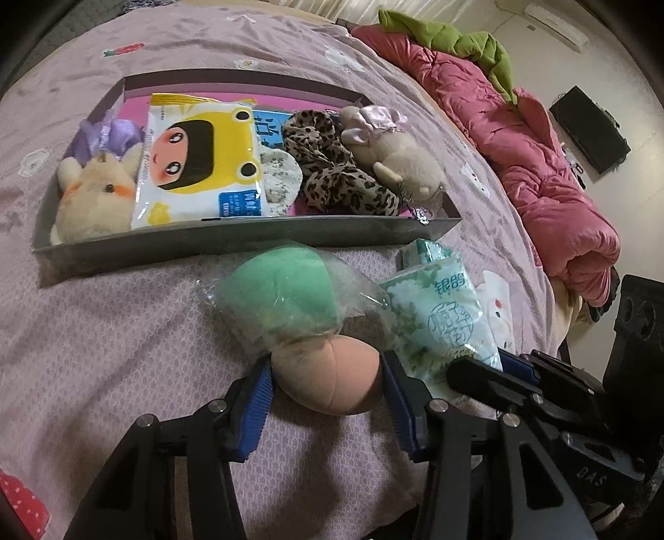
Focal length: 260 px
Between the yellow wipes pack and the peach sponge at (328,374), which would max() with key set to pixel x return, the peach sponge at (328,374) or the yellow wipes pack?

The peach sponge

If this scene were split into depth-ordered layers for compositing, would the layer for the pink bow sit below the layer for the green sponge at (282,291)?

Yes

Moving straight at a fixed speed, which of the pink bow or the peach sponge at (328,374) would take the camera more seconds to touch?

The pink bow

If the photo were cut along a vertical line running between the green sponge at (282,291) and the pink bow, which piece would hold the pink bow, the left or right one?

Right

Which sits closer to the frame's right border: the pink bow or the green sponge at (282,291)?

The pink bow

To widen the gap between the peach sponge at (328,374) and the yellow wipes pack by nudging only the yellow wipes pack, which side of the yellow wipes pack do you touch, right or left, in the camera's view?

Right

